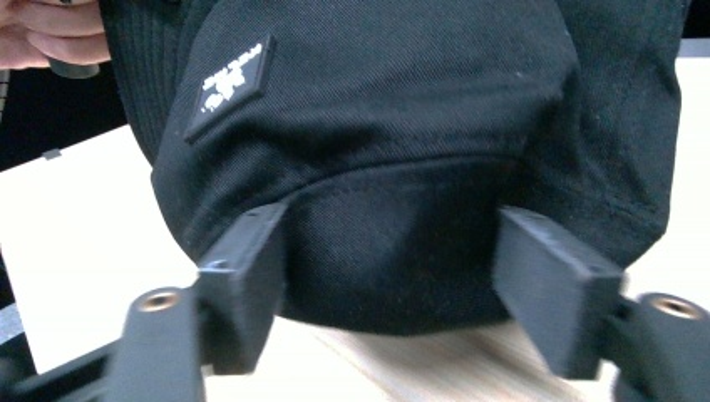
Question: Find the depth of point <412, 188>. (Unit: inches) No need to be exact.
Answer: The camera is 4 in from point <412, 188>.

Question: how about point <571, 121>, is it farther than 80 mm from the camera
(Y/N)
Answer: Y.

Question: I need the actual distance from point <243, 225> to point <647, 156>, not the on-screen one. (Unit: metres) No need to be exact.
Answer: Somewhere around 0.14 m.

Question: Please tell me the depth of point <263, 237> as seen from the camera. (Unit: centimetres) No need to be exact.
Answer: It's roughly 8 cm from the lens.

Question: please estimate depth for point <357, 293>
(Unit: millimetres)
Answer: The depth is 114 mm.

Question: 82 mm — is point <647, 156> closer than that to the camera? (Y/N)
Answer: N.

